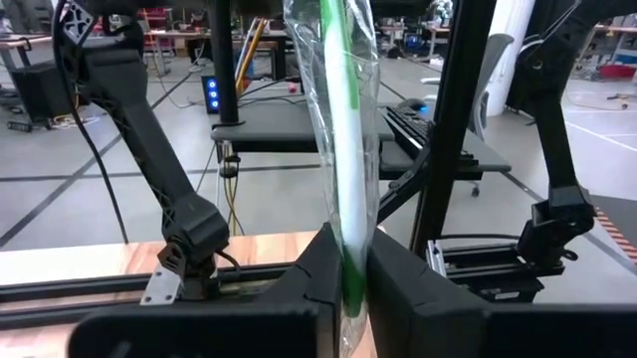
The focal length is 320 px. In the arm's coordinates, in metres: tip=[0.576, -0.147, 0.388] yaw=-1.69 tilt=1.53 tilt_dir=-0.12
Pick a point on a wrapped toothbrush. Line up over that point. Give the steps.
Wrapped toothbrush: at (345, 119)
Where the gripper would land: (351, 237)
Error right in the picture: about -0.005 m
Error up in the picture: about -0.005 m (as if seen from straight overhead; perspective puts the point's pixel above the landing spot)
Picture right, in the arm's axes = (cos(yaw), sin(yaw)) = (cos(-1.69), sin(-1.69)) = (-0.119, -0.993)
Picture up, in the arm's axes = (-sin(yaw), cos(yaw)) = (0.993, -0.119)
Move = error right * picture right + error up * picture up = -0.005 * (-0.119, -0.993) + (-0.005) * (0.993, -0.119) = (-0.004, 0.006) m
New position = tip + move = (0.576, -0.147) + (-0.004, 0.006) = (0.572, -0.141) m
Distance to move = sqrt((-0.004)^2 + 0.006^2) = 0.007 m
Lined up already (within 0.02 m)? 0.007 < 0.02, so yes
